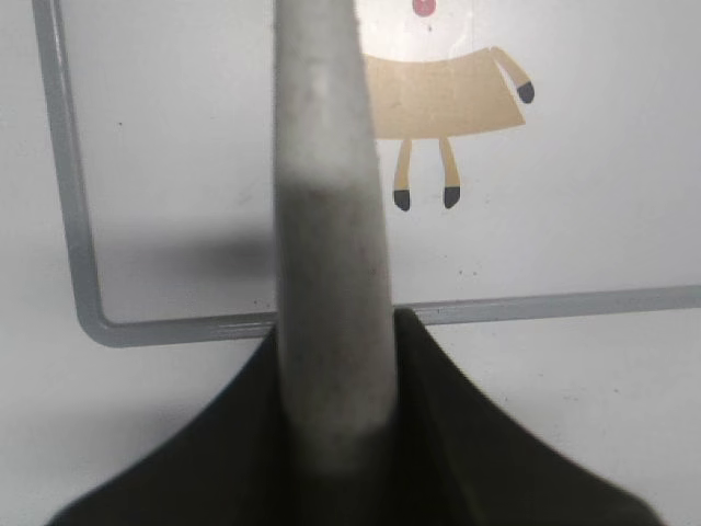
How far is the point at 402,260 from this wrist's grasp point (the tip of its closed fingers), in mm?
59

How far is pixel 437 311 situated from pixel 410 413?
0.299 feet

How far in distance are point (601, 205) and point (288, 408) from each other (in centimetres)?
13.0

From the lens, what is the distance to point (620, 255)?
0.574 ft

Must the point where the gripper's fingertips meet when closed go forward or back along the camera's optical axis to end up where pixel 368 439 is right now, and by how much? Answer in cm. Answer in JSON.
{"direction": "back", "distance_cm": 3.9}

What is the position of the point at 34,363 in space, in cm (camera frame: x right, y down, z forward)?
(-10.6, 4.0, 18.1)

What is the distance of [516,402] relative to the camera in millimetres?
190

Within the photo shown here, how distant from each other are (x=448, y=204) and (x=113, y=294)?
0.110m

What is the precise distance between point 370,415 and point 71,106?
13.5cm

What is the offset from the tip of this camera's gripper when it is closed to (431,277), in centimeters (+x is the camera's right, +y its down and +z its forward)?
(2.7, -1.4, 5.4)

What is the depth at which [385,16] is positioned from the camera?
0.519 ft

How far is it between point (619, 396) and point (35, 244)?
7.99 inches

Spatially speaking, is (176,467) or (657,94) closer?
(176,467)

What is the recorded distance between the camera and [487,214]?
0.561 ft

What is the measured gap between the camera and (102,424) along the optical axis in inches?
7.33

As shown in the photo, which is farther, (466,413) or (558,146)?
(558,146)

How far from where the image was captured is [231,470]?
0.214 ft

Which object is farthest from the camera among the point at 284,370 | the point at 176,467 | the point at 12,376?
the point at 12,376

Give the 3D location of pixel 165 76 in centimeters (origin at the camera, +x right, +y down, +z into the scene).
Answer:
(-5.5, -4.9, 16.0)

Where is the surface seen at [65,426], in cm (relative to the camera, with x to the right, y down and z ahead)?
(-9.8, 6.3, 18.6)

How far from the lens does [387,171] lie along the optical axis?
16.7 centimetres

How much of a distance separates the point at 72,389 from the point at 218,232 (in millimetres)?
75

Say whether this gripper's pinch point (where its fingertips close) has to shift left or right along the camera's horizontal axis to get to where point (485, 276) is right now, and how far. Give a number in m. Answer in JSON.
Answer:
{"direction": "right", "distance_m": 0.045}

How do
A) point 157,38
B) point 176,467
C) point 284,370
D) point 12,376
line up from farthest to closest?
point 12,376 > point 157,38 > point 284,370 > point 176,467

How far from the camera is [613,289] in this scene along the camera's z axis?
17.7cm

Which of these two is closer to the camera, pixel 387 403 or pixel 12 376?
pixel 387 403

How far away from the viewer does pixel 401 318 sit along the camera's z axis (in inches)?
4.42
